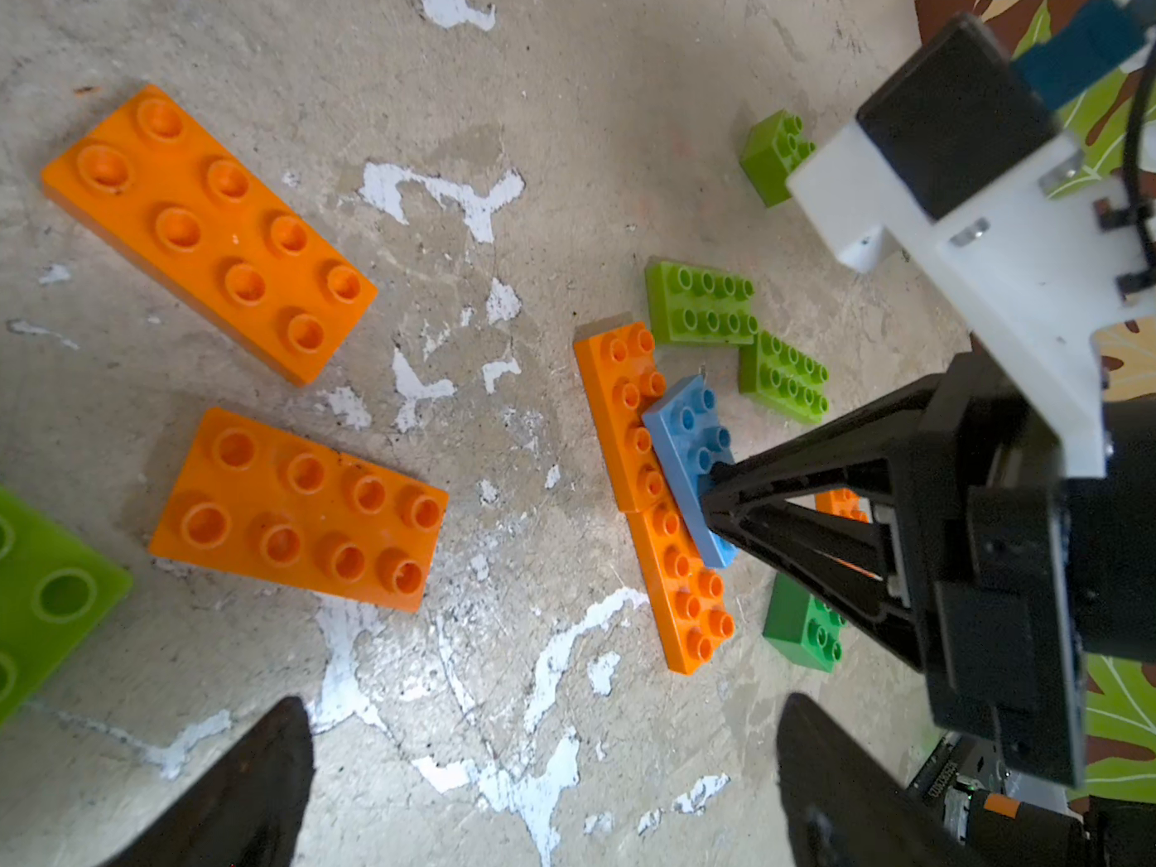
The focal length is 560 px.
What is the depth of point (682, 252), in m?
0.258
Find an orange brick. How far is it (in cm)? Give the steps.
Position in the image: (146, 181)
Edges: (168, 288), (257, 178)
Span in the image = √((257 − 168)² + (288 − 178)²) = 141 px
Actual span ≈ 3.1 cm
Depth = focal length × actual span ÷ span in the image = 560 × 3.1 ÷ 141 = 12.3 cm
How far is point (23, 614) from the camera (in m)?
0.100
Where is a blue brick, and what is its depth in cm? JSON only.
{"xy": [686, 430], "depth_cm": 20.8}
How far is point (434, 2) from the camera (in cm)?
18.5
